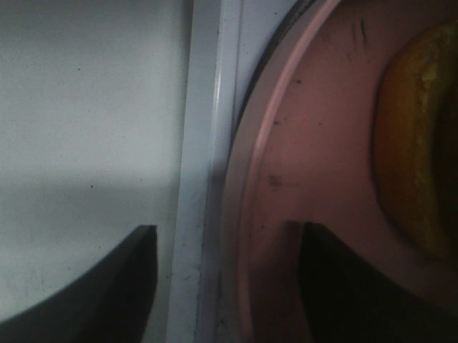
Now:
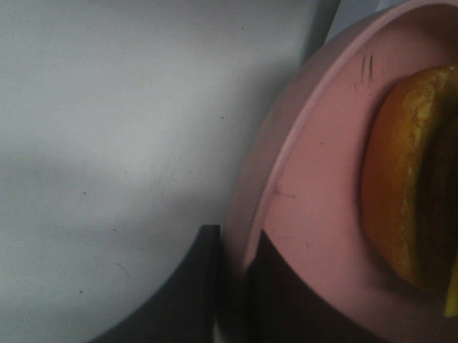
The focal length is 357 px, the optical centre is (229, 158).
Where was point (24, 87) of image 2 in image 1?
out of view
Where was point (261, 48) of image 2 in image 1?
[116, 87]
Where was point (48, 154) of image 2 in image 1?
out of view
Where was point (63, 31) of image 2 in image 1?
out of view
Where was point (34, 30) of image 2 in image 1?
out of view
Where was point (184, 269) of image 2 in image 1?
on the gripper
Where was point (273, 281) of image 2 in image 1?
on the gripper
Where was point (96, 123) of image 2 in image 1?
out of view
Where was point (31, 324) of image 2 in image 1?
out of view
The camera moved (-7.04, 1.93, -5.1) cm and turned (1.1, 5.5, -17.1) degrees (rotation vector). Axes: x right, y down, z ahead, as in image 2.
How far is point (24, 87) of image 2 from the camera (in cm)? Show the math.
Same point in image 1: out of view, so can't triangulate
Estimated depth ~ 14.4 cm
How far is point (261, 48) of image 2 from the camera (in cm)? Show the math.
Same point in image 1: (116, 87)
Lens distortion: small
With the camera's turn undone = (116, 87) rotated by (-1.1, -5.5, 17.1) degrees = (104, 56)
Parallax in x = 104 - 261 = -157 px
Pixels from centre = 104 - 229 = -125 px
Depth = (focal length * move right - pixels from centre * move ahead) / parallax = (357 * (-7.04) - (-125) * (-5.1)) / (-157) = (-2513.28 - 637.5) / (-157) = -3150.78 / (-157) = 20.1 cm
